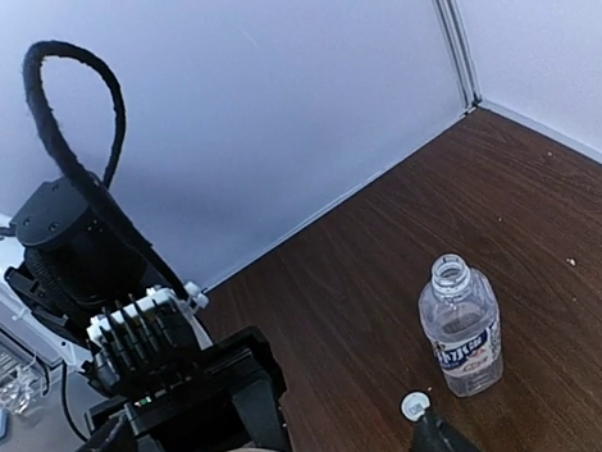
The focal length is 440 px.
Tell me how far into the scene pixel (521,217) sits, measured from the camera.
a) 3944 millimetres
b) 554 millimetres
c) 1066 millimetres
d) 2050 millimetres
b
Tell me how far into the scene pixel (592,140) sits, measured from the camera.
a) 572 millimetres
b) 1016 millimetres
a
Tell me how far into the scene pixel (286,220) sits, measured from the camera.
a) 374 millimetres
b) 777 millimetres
b
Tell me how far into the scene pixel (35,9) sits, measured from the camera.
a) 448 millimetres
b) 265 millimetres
a
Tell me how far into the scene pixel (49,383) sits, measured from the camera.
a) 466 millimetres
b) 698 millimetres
b
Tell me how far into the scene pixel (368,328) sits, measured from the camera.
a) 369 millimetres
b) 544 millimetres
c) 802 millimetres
b
